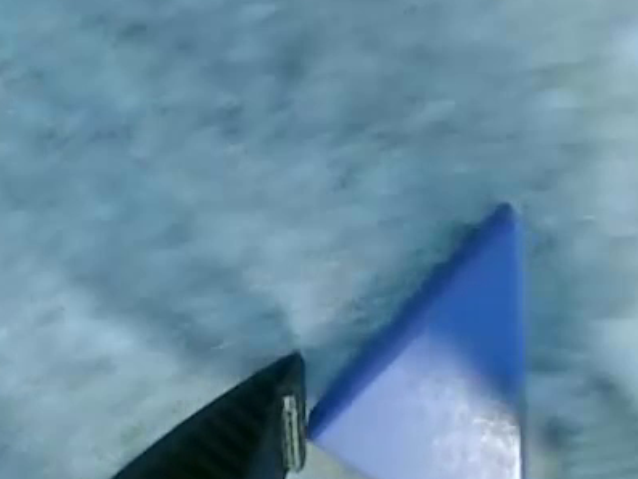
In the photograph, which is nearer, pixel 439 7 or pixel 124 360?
pixel 439 7

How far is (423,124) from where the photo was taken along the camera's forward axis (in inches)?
4.13

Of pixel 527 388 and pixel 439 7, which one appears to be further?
pixel 527 388

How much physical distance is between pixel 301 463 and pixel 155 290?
3.9cm

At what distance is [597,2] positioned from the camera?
0.098 meters

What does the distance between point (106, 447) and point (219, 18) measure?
76 millimetres

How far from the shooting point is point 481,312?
0.109 meters

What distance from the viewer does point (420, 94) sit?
103mm

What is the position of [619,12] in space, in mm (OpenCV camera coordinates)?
(40, -30, 98)

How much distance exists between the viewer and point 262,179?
0.357 feet

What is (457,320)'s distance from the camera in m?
0.110

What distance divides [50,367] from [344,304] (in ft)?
0.167

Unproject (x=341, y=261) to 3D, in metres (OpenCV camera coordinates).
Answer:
(0.004, 0.003, 0.113)

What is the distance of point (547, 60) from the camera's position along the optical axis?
10.1cm

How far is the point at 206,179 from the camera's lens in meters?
0.109

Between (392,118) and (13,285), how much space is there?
0.216 feet

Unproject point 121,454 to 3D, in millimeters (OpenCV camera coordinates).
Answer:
(-35, 38, 128)

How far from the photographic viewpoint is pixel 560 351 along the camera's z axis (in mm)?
117

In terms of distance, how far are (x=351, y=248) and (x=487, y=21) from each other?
0.038 meters

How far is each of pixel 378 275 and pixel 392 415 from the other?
2.3cm
